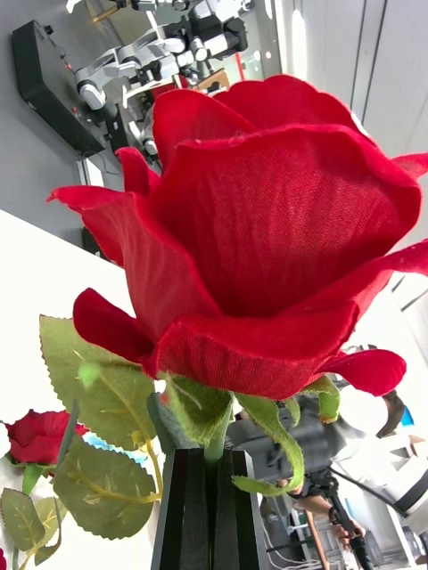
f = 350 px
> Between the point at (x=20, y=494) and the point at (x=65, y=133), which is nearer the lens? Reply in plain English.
The point at (x=20, y=494) is closest.
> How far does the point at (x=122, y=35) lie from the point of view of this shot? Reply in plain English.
Looks like 5.01 meters.
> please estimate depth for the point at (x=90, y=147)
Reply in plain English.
It's roughly 2.60 meters from the lens.
